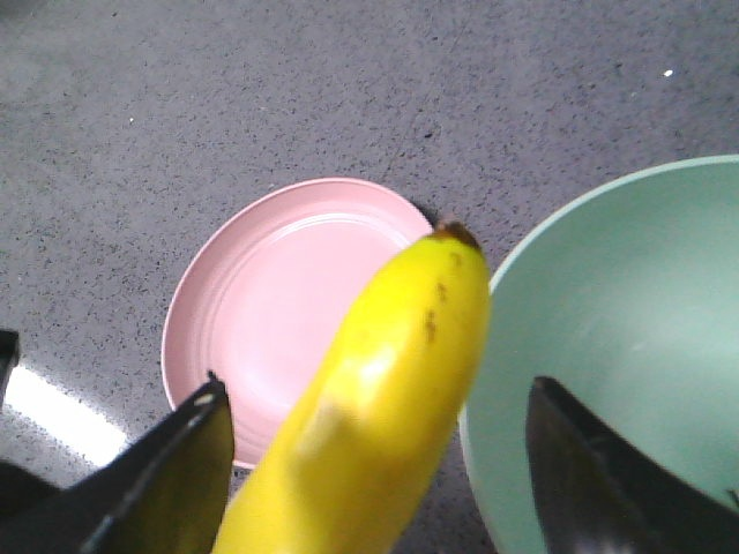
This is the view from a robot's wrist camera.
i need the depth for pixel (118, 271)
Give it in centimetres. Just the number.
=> 46.7
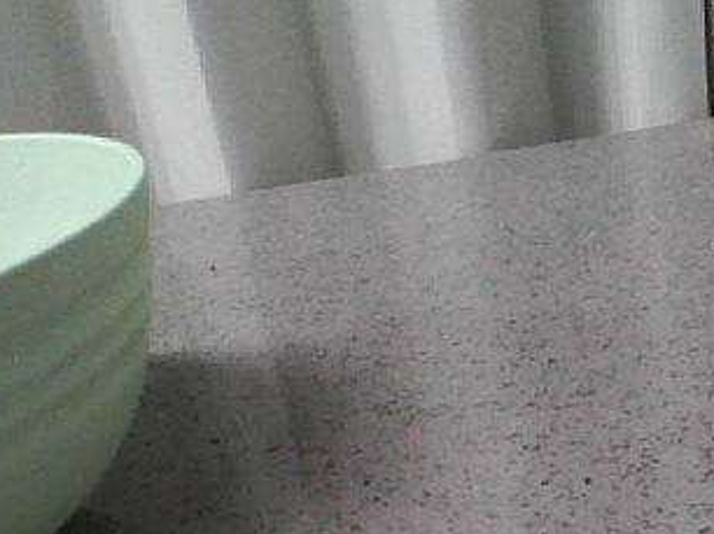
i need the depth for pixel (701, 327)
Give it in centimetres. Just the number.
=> 37.8
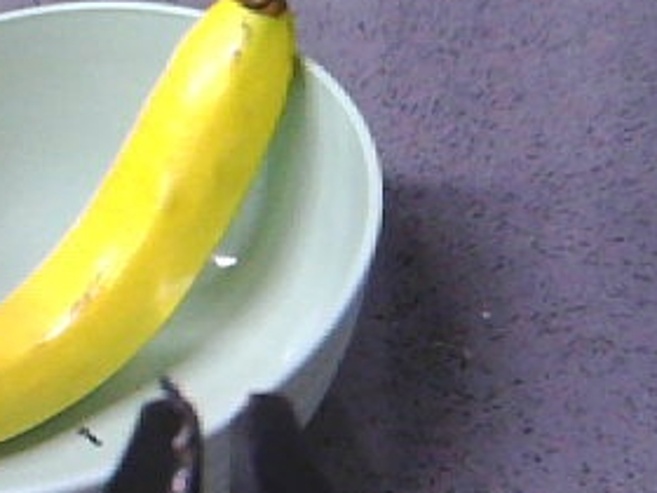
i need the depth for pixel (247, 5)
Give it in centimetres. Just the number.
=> 34.5
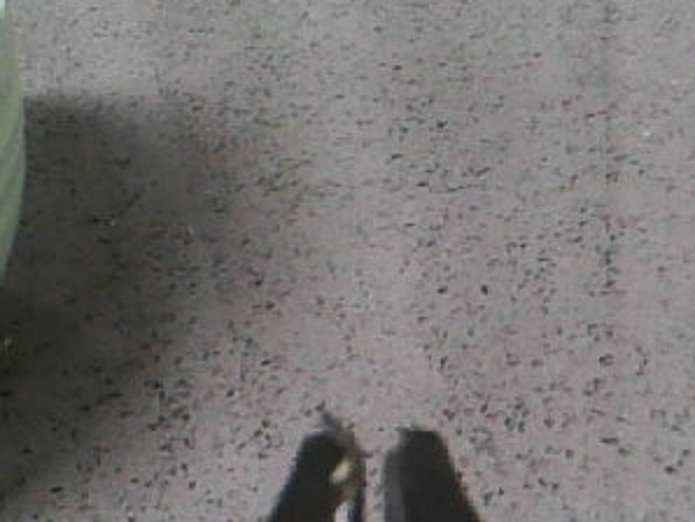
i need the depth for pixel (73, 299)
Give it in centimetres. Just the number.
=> 32.6
